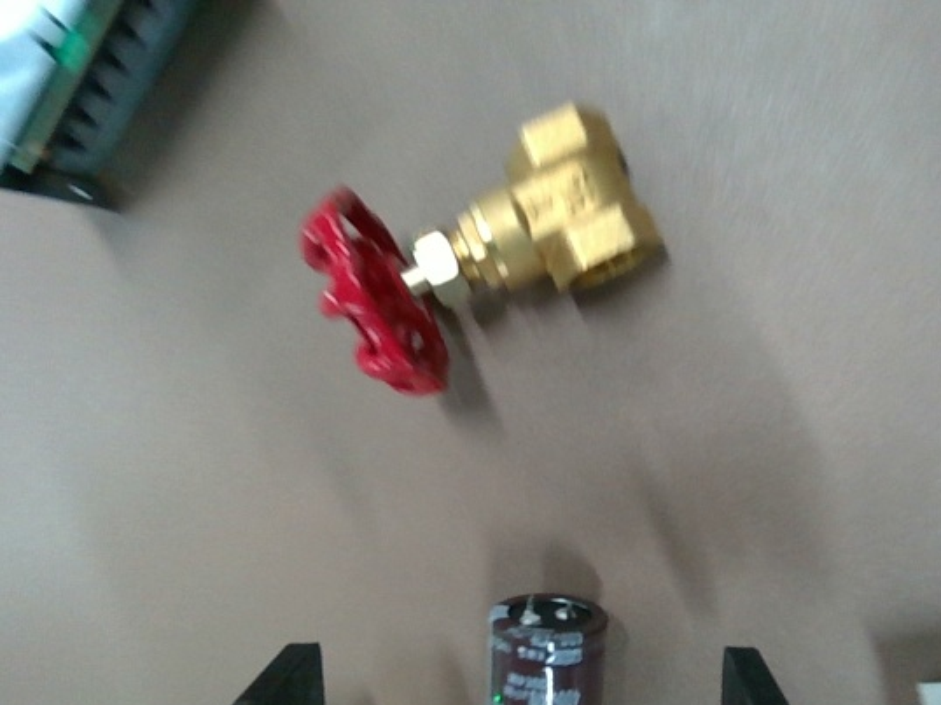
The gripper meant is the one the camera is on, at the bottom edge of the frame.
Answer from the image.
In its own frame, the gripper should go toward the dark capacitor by 0.6 centimeters to the right and 0.4 centimeters down.
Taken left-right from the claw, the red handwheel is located 3.1 centimeters to the left.
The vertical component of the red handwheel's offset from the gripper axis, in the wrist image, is 9.2 centimeters up.
